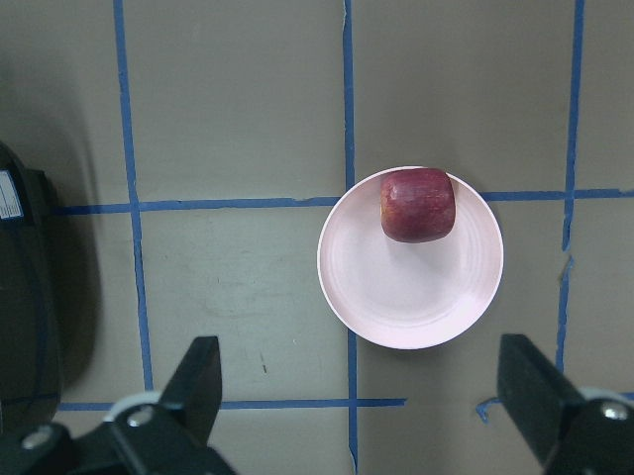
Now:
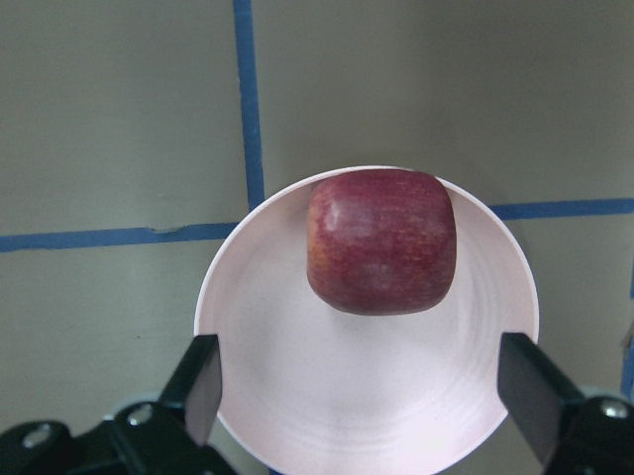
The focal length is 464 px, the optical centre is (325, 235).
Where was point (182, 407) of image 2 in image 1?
on the gripper
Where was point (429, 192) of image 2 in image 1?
[439, 177]
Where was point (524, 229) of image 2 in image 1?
[498, 206]
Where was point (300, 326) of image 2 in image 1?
[370, 256]
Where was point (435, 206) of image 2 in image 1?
[442, 183]
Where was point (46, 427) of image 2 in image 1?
on the gripper
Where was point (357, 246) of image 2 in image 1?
[407, 203]
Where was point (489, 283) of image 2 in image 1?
[477, 235]
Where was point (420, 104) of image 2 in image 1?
[441, 136]
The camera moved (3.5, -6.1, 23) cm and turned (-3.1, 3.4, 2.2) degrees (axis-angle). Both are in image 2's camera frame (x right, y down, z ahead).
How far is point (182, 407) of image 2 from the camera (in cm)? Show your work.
Same point in image 1: it moves with the camera, so can't triangulate
Depth ≈ 11.0 cm
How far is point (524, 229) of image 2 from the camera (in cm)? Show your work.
Same point in image 1: (498, 206)
Lens distortion: small
With the camera's turn undone = (498, 206) rotated by (3.1, -3.4, -2.2) degrees = (466, 176)
Shift in x = 466 - 524 = -58 px
Pixels from centre = 466 - 325 = 141 px
Depth = (focal length · move right - pixels from centre · move ahead) / shift = (464 · 3.5 - 141 · 23) / (-58) = (1624 - 3243) / (-58) = -1619 / (-58) = 27.9 cm
